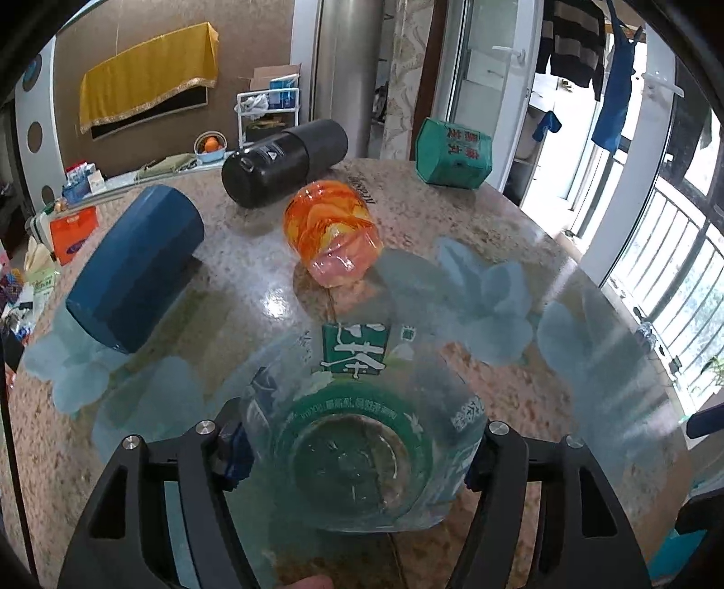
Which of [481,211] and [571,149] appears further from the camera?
[571,149]

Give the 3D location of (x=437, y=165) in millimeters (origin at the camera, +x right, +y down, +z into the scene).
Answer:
(114, -190, 347)

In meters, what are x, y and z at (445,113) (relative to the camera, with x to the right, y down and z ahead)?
(0.467, -0.979, 1.157)

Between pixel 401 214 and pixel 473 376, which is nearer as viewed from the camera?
pixel 473 376

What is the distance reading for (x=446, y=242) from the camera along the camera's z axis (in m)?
0.275

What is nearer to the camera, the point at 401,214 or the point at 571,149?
the point at 401,214

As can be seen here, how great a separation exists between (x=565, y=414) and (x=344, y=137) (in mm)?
414

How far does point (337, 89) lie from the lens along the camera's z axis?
1.139 metres

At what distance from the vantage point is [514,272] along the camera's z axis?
0.825ft

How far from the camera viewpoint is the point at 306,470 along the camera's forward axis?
11.7 centimetres

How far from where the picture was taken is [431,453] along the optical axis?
9.1 cm

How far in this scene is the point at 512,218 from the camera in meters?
0.348

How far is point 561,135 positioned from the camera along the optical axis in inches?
52.04

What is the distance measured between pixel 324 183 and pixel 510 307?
183mm

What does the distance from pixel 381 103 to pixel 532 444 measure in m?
1.786

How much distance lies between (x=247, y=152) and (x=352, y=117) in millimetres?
1340

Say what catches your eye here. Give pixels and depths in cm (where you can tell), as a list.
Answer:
- blue cup (136, 267): 14.2 cm
- black flask (285, 163): 27.9 cm
- orange cup (333, 238): 16.7 cm
- green box (455, 154): 33.3 cm
- clear cup (362, 435)

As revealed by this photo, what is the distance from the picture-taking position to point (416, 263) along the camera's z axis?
24.3 cm
